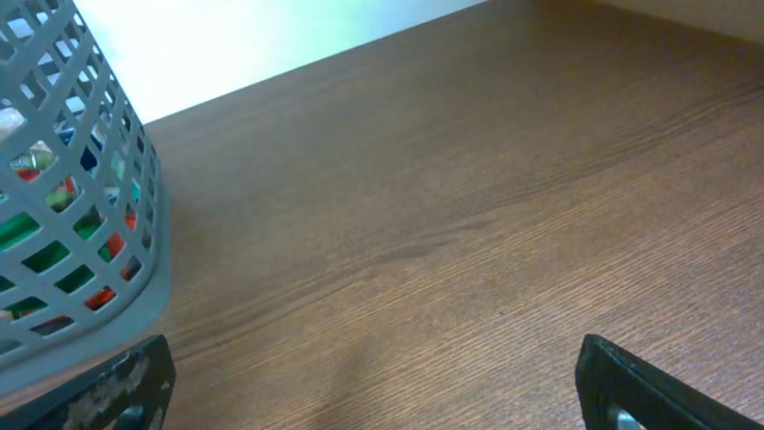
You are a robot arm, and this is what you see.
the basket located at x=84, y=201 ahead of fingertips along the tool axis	133 millimetres
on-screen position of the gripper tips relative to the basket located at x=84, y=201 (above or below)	below
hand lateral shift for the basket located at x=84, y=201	left: 173 millimetres
